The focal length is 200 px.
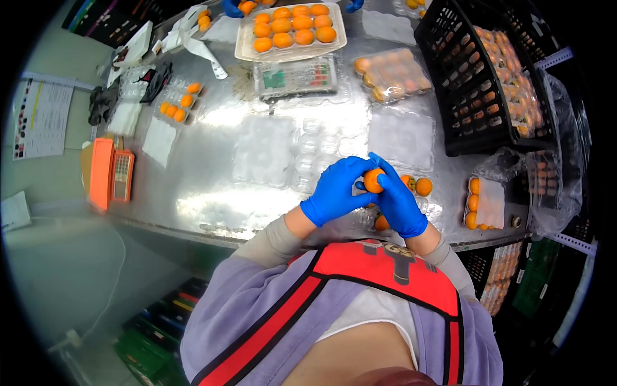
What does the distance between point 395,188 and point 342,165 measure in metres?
0.104

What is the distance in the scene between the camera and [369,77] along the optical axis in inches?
17.89

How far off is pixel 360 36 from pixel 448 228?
66.3 centimetres

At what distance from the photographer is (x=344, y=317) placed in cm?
17.8

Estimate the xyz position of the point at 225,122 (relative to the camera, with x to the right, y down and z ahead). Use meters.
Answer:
(-0.230, -0.205, 0.549)

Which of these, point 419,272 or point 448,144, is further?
point 448,144

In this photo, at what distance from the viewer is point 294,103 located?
52.7 cm

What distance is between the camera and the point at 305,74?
46.5cm

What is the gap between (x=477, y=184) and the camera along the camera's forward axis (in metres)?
0.417

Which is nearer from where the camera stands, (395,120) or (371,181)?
(371,181)

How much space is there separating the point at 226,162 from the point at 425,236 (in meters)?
0.534

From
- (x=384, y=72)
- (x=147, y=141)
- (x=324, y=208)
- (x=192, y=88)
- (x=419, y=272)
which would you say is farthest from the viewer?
(x=147, y=141)

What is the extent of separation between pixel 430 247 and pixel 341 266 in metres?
0.189

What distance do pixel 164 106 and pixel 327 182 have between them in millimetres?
668

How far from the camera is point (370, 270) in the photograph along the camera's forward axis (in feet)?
0.742

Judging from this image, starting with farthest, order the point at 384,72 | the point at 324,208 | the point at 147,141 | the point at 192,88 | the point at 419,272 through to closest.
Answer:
the point at 147,141 → the point at 192,88 → the point at 384,72 → the point at 324,208 → the point at 419,272

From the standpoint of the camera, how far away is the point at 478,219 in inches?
16.14

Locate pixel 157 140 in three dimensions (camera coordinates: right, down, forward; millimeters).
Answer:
(-538, -187, 586)

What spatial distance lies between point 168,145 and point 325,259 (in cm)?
64.9

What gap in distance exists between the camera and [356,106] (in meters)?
0.503

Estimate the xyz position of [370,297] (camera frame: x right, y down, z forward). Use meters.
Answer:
(0.083, 0.127, 0.199)

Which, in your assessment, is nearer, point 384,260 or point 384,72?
point 384,260

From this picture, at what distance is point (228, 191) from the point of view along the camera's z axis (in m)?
0.563
